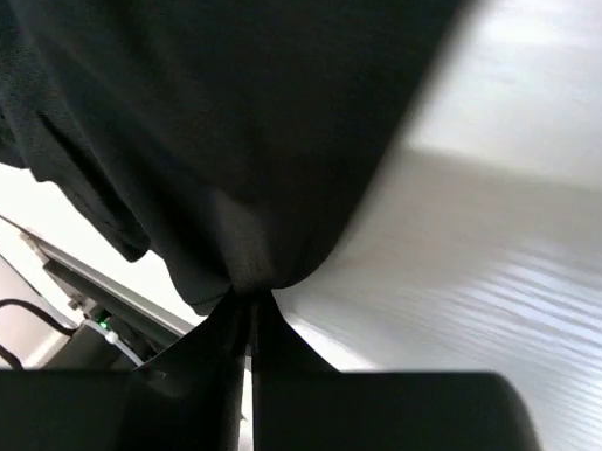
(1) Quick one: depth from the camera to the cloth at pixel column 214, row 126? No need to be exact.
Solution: 100 mm.
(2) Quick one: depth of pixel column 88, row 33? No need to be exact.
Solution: 101 mm.
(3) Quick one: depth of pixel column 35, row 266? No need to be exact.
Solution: 406 mm.
